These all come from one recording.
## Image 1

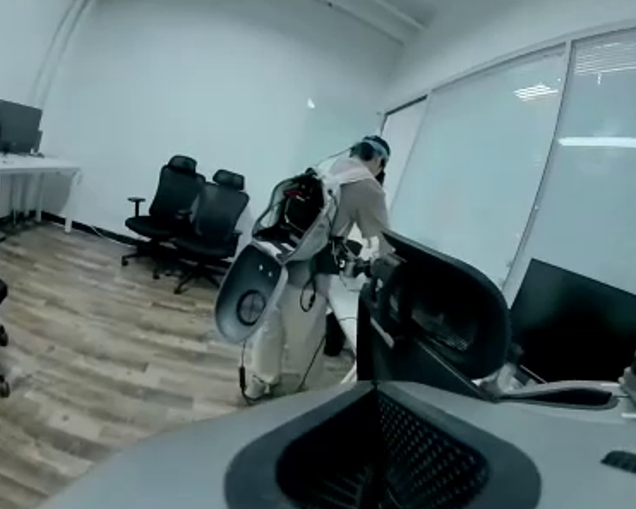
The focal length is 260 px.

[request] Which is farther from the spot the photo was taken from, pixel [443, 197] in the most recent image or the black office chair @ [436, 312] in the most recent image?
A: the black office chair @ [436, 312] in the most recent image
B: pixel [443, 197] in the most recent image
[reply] B
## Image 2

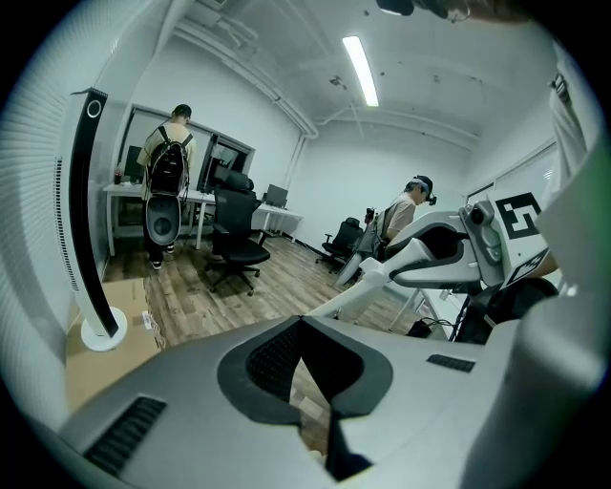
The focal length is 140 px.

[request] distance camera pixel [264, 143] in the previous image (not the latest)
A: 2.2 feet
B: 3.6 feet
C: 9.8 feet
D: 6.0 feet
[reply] C
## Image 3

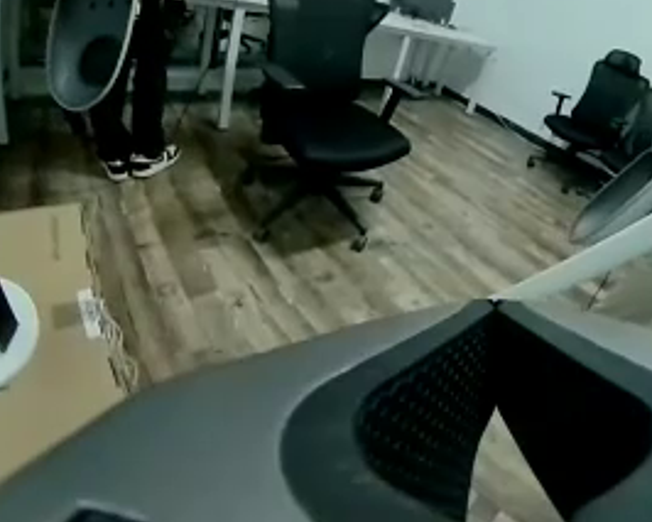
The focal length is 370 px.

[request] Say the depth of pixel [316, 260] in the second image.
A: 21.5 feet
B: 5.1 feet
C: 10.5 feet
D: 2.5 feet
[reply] C
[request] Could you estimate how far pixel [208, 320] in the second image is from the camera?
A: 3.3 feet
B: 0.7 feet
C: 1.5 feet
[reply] A
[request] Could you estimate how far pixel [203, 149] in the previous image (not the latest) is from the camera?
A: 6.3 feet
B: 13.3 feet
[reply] A
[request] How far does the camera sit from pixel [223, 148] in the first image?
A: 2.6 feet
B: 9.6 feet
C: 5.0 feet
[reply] B
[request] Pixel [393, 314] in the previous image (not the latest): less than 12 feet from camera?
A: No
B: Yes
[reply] B
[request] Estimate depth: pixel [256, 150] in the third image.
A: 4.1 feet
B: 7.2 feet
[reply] B
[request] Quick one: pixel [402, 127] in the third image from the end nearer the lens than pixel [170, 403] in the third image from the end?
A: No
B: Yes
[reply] A
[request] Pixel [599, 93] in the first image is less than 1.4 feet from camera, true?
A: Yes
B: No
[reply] B
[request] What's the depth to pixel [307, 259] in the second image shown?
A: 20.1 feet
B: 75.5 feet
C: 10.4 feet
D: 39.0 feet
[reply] C
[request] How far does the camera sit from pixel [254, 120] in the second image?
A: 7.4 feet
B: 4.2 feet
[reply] A
